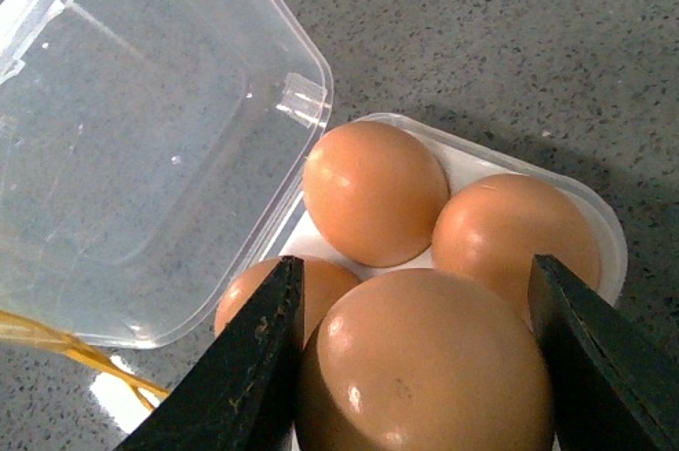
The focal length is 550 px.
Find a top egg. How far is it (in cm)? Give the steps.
Location: (375, 186)
Edges: (347, 256), (397, 128)
Apparent size = sqrt((397 - 347)^2 + (256 - 128)^2) = 137 px
Physical size ≈ 4.1 cm
Distance from the camera = focal length * physical size / apparent size = 550 * 4.1 / 137 = 16.5 cm
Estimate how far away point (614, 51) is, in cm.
19.4
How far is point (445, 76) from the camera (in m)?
0.223
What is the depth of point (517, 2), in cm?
22.2
